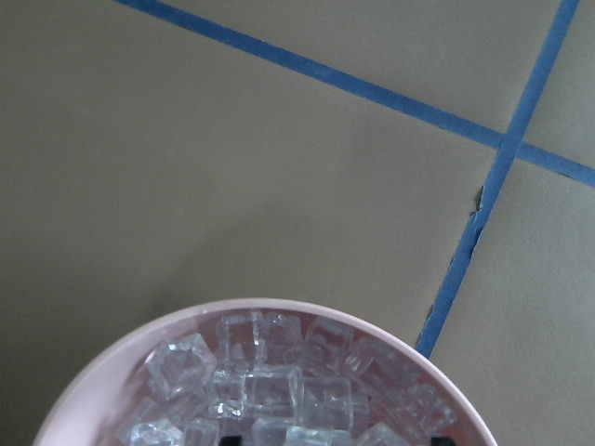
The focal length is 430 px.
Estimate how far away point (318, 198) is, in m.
0.267
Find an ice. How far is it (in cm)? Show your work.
Location: (180, 364)
Endpoints: (151, 375), (212, 353)
Size in the image = sqrt((212 - 151)**2 + (375 - 353)**2) = 65 px
Actual size ~ 3.1 cm
Depth = focal length * actual size / size in the image = 430 * 3.1 / 65 = 20.5 cm
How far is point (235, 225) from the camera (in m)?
0.270
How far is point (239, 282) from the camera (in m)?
0.269
